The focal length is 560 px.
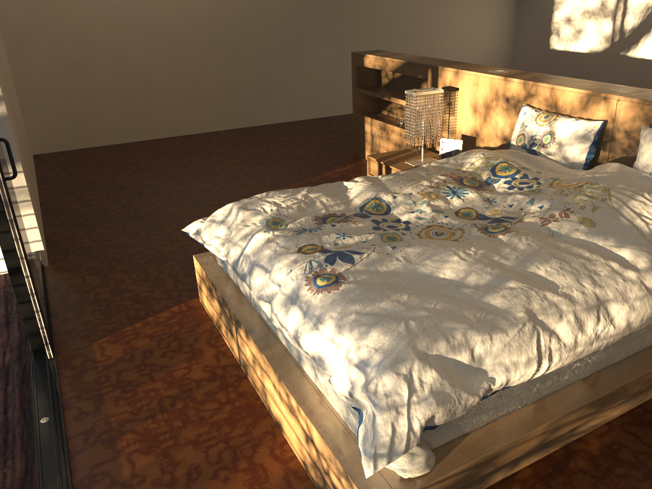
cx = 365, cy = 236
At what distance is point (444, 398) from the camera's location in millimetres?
1482

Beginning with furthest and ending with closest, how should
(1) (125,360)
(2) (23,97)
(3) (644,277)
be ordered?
1. (2) (23,97)
2. (1) (125,360)
3. (3) (644,277)

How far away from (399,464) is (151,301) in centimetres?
192

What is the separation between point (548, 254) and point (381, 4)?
5949 millimetres

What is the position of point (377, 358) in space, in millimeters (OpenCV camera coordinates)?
(34, 336, 1550)

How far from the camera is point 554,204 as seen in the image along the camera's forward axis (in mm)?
2441

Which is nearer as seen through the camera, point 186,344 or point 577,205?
point 577,205

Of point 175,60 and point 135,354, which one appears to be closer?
point 135,354

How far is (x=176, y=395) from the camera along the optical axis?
2.29 metres

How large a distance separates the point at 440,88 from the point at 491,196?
5.90ft

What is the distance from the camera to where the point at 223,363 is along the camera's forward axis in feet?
8.13

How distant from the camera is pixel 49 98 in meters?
5.67

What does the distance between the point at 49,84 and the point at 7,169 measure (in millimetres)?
3578

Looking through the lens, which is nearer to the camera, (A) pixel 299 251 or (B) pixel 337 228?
(A) pixel 299 251

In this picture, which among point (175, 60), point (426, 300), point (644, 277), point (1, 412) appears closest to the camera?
point (426, 300)

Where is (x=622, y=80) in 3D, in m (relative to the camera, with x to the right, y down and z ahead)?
(3.22, -1.95, 7.05)

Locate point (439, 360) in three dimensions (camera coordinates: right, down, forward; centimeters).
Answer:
(21, 35, 158)

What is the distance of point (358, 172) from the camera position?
5030 mm

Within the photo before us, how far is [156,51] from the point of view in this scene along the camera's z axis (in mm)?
6013

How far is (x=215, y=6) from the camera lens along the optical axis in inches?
243

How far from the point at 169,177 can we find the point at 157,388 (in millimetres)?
3035

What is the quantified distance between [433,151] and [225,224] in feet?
7.57

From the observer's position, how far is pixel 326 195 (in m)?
2.70
